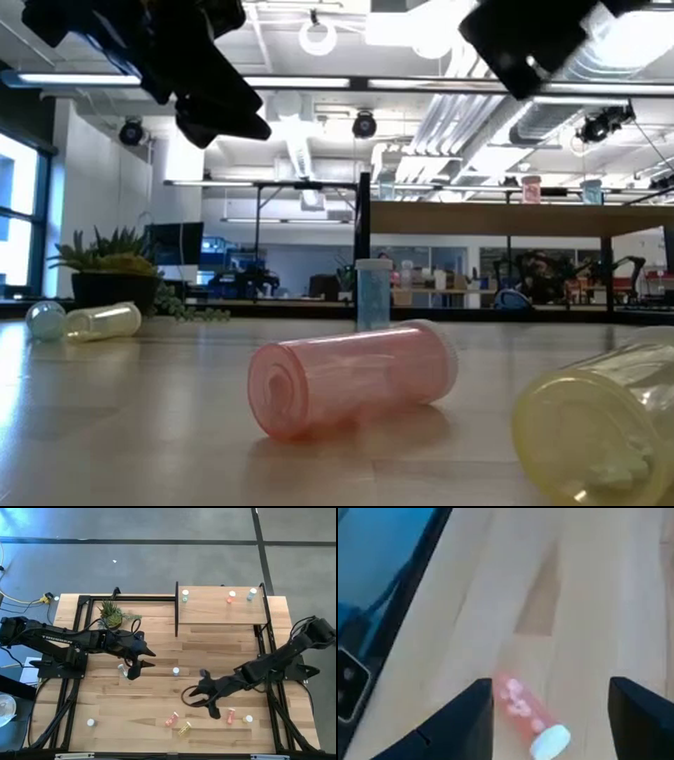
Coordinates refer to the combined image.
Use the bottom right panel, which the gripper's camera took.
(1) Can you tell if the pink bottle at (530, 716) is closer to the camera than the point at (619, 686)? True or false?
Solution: false
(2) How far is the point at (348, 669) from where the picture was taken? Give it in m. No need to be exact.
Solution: 0.29
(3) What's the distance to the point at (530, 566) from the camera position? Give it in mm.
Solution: 357
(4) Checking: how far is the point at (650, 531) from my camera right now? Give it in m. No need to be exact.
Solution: 0.35
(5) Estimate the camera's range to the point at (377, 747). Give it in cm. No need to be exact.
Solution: 29
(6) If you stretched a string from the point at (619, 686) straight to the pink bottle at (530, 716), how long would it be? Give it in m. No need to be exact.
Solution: 0.18
